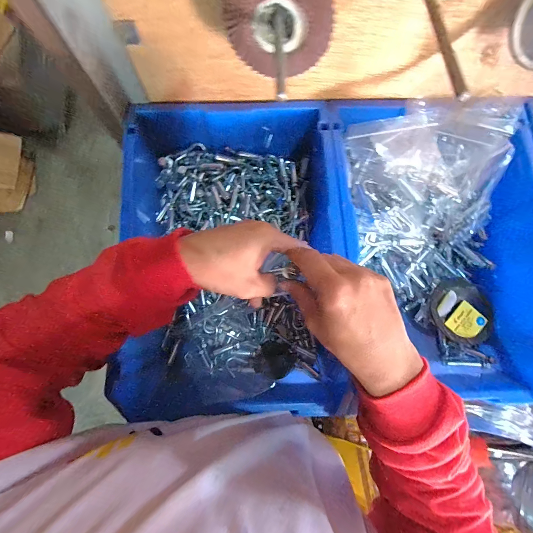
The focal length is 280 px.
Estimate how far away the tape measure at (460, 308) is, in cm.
46.1
